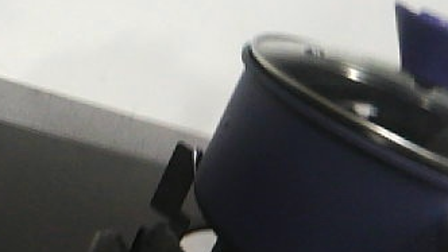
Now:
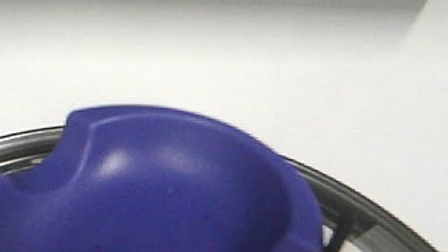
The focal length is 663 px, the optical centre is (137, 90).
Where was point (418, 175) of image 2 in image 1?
out of view
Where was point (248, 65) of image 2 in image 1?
out of view
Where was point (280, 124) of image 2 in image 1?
out of view
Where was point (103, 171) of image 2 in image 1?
out of view
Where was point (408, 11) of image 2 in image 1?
out of view
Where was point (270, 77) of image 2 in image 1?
out of view
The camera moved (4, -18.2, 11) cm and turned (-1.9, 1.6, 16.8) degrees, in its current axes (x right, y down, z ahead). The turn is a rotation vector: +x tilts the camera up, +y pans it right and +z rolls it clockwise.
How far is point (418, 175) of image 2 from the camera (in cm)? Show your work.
Same point in image 1: out of view, so can't triangulate
Depth: about 54.5 cm
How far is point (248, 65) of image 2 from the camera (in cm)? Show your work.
Same point in image 1: out of view, so can't triangulate
Depth: about 46.7 cm
